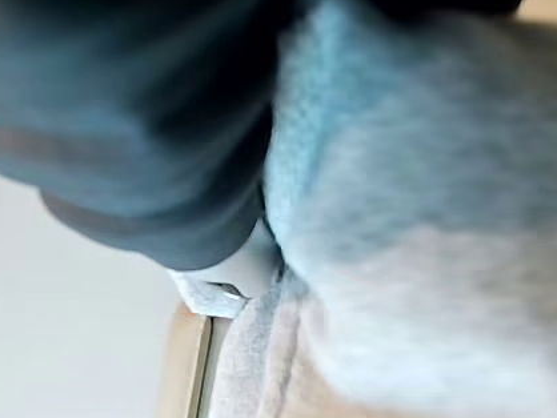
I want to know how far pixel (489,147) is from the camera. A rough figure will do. Around 7 centimetres.
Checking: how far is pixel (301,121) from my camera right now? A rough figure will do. 8 centimetres.
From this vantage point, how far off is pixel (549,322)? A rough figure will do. That's 7 centimetres.
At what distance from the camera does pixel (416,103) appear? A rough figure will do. About 7 centimetres.
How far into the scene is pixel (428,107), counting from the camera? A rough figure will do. That's 7 centimetres.
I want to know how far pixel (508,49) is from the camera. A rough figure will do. Roughly 7 centimetres from the viewpoint.
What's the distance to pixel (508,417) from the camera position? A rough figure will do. About 7 centimetres.
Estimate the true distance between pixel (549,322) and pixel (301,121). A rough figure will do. It comes to 5 centimetres.
